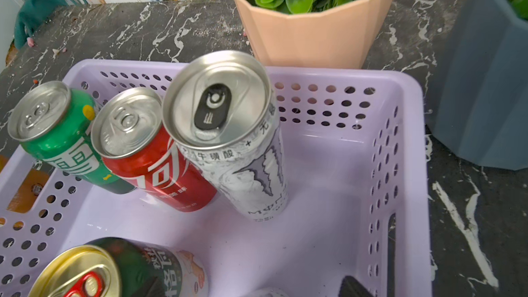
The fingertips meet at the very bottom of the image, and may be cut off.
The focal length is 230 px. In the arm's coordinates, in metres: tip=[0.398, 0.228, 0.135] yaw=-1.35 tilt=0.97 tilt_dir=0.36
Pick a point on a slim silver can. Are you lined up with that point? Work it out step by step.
Slim silver can: pixel (220, 109)
Going straight down, the gripper lands at: (279, 287)
Gap right in the picture ≈ -0.012 m
Gap up in the picture ≈ 0.069 m
Picture right, in the arm's axes = (cos(yaw), sin(yaw)) = (cos(-1.35), sin(-1.35)) = (0.219, -0.976)
Picture up, in the arm's axes = (-sin(yaw), cos(yaw)) = (0.976, 0.219)
Move = gap right × picture right + gap up × picture up = -0.012 × (0.219, -0.976) + 0.069 × (0.976, 0.219) = (0.065, 0.027) m
Target = tip + move = (0.398, 0.228) + (0.065, 0.027) = (0.463, 0.255) m
Distance to move = √(0.065² + 0.027²) = 0.070 m
Lined up (within 0.02 m)? 0.070 ≥ 0.02, so no
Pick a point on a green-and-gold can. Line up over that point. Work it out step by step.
Green-and-gold can: pixel (94, 276)
Going straight down, the gripper lands at: (279, 287)
Gap right in the picture ≈ -0.086 m
Gap up in the picture ≈ 0.003 m
Picture right, in the arm's axes = (cos(yaw), sin(yaw)) = (cos(-1.35), sin(-1.35)) = (0.219, -0.976)
Picture up, in the arm's axes = (-sin(yaw), cos(yaw)) = (0.976, 0.219)
Move = gap right × picture right + gap up × picture up = -0.086 × (0.219, -0.976) + 0.003 × (0.976, 0.219) = (-0.016, 0.085) m
Target = tip + move = (0.398, 0.228) + (-0.016, 0.085) = (0.382, 0.313) m
Distance to move = √((-0.016)² + 0.085²) = 0.086 m
Lined up already (within 0.02 m)? 0.086 ≥ 0.02, so no
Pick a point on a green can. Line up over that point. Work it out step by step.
Green can: pixel (54, 114)
Going straight down, the gripper lands at: (279, 287)
Gap right in the picture ≈ -0.162 m
Gap up in the picture ≈ 0.109 m
Picture right, in the arm's axes = (cos(yaw), sin(yaw)) = (cos(-1.35), sin(-1.35)) = (0.219, -0.976)
Picture up, in the arm's axes = (-sin(yaw), cos(yaw)) = (0.976, 0.219)
Move = gap right × picture right + gap up × picture up = -0.162 × (0.219, -0.976) + 0.109 × (0.976, 0.219) = (0.071, 0.182) m
Target = tip + move = (0.398, 0.228) + (0.071, 0.182) = (0.469, 0.410) m
Distance to move = √(0.071² + 0.182²) = 0.195 m
Lined up already (within 0.02 m)? 0.195 ≥ 0.02, so no
